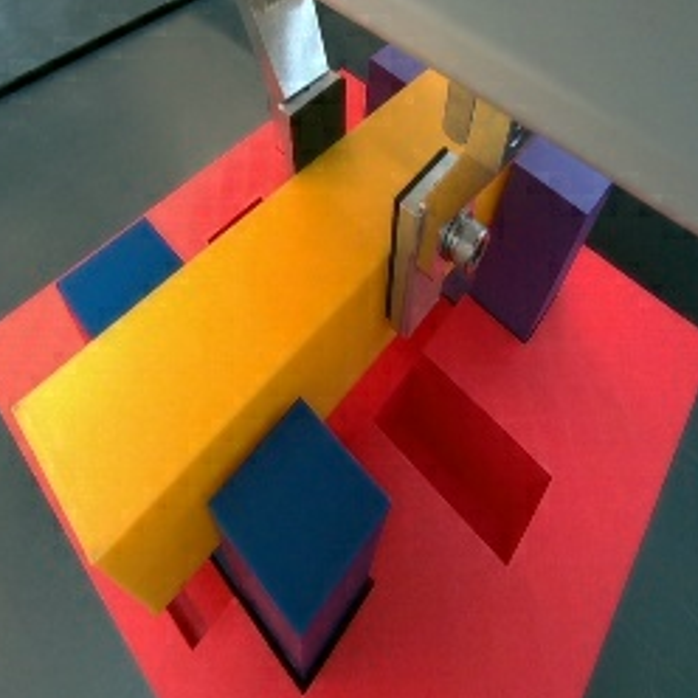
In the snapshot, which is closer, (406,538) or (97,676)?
(406,538)

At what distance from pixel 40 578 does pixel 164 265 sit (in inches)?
5.44

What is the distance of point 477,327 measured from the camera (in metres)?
0.20

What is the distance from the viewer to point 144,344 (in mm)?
99

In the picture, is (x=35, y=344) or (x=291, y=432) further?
(x=35, y=344)

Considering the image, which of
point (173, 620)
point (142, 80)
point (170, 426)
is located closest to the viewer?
point (170, 426)

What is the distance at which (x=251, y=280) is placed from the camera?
111mm

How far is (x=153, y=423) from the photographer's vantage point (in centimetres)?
9.0

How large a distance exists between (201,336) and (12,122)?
333 mm

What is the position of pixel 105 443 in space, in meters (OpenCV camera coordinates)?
(-0.050, 0.014, 0.088)

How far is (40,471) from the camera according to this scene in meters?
0.15

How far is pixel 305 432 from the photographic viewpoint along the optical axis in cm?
10.6

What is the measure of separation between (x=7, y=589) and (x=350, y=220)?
0.19 m

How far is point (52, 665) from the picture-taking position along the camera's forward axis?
0.17 meters

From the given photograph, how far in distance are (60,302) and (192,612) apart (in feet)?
0.38

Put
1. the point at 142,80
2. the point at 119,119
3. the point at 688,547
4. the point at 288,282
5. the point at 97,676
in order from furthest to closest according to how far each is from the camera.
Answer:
1. the point at 142,80
2. the point at 119,119
3. the point at 688,547
4. the point at 97,676
5. the point at 288,282

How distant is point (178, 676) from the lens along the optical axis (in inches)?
5.05

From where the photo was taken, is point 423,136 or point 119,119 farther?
point 119,119

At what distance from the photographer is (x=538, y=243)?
167 mm

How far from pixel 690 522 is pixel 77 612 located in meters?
0.29

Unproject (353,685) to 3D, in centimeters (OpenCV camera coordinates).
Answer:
(0.1, 7.6, 13.1)

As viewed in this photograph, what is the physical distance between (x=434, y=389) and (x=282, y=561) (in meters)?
0.11

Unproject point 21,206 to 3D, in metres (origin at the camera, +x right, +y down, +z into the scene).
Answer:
(-0.217, -0.071, 0.283)
